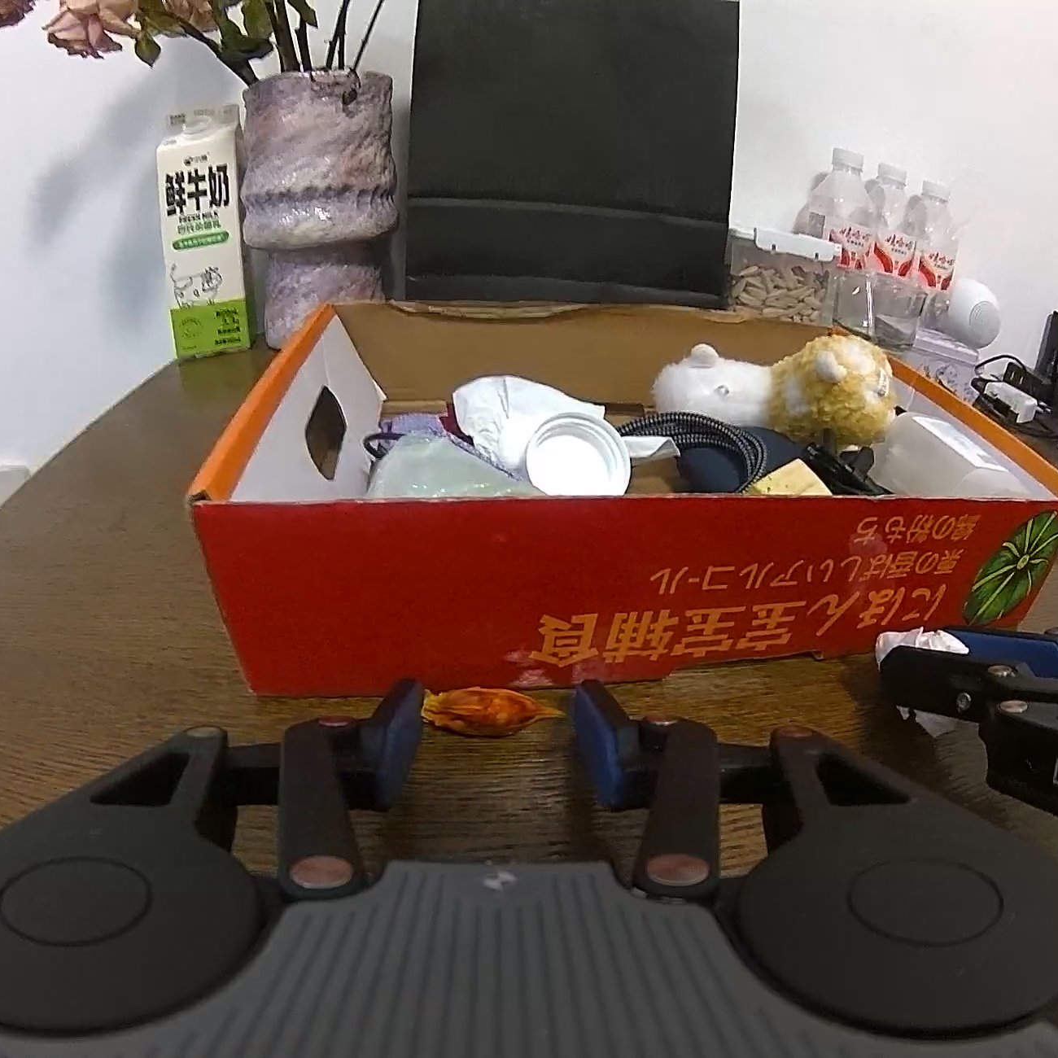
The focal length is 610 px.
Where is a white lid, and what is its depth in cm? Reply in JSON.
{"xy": [576, 453], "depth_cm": 23.9}
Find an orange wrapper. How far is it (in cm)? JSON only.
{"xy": [472, 710], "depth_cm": 16.5}
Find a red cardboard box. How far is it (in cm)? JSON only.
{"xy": [341, 592], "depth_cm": 15.4}
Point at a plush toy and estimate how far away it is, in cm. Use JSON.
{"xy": [833, 383], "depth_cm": 24.6}
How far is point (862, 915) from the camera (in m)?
0.045
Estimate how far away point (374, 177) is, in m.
0.419
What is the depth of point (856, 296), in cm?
45.4
